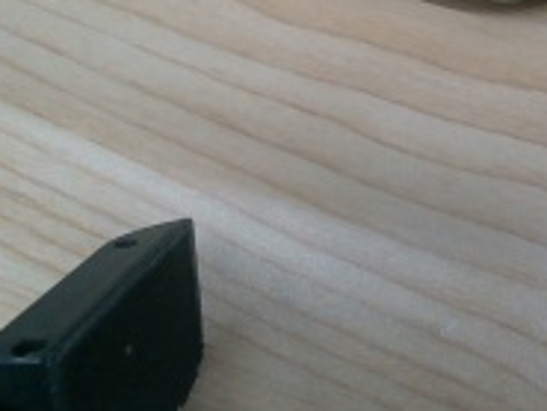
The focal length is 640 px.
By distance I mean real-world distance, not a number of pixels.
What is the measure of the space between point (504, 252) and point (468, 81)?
0.038 metres

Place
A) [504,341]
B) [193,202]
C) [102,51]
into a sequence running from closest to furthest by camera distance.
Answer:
[504,341] → [193,202] → [102,51]

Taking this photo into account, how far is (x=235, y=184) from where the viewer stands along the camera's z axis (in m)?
0.120

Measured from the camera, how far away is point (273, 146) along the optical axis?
0.403ft

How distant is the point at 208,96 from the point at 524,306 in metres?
0.072

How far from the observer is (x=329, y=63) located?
0.130 metres

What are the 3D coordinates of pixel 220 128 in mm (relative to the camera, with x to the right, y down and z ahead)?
(-9, -14, 127)

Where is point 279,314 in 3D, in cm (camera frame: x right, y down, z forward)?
(0.1, 1.8, 10.6)

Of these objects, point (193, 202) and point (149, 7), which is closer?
point (193, 202)

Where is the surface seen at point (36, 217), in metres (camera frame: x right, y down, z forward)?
(-0.041, 0.002, 0.123)

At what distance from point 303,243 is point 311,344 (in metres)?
0.018

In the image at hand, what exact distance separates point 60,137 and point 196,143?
0.086ft

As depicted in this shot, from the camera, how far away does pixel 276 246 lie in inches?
4.41

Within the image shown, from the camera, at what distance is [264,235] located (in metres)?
0.114

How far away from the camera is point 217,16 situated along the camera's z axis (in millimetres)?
142

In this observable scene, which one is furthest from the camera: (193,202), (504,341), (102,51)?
(102,51)

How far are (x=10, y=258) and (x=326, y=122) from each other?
0.060 metres

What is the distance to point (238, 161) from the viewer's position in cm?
12.2

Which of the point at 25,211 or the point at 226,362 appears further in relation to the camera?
the point at 25,211

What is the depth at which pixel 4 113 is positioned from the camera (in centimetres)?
13.7

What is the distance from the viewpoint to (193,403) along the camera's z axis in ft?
0.333

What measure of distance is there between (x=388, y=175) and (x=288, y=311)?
0.101 feet

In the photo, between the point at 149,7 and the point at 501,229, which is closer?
the point at 501,229
